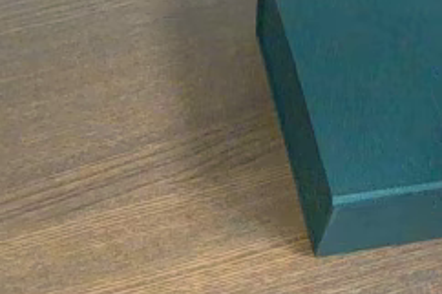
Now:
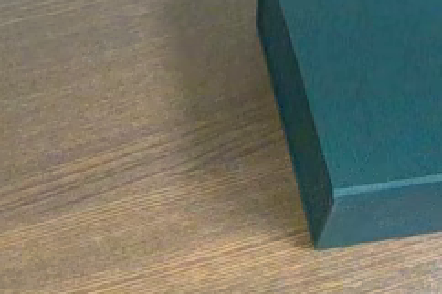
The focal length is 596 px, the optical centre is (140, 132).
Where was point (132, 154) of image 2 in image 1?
[133, 161]
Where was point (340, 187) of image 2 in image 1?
[339, 194]
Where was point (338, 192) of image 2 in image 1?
[337, 200]
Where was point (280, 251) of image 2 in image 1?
[280, 258]
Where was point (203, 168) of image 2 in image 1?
[204, 176]
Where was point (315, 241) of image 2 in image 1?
[314, 249]
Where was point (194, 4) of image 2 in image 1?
[194, 13]
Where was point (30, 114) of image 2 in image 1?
[32, 121]
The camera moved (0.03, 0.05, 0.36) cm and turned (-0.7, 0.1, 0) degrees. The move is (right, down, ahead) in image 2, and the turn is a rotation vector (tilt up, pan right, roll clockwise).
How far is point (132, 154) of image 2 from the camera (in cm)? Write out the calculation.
Same point in image 1: (133, 161)
Lens distortion: small
Without the rotation = (133, 161) rotated by (0.7, -0.1, 0) degrees = (132, 154)
Disparity in x = 132 - 132 = 0 px, too small to triangulate
Estimated depth: about 41.5 cm
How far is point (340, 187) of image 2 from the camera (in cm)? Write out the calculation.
Same point in image 1: (339, 194)
Lens distortion: small
Without the rotation = (339, 194) rotated by (0.7, -0.1, 0) degrees = (338, 187)
Disparity in x = 338 - 340 = -2 px, too small to triangulate
Estimated depth: about 29.7 cm
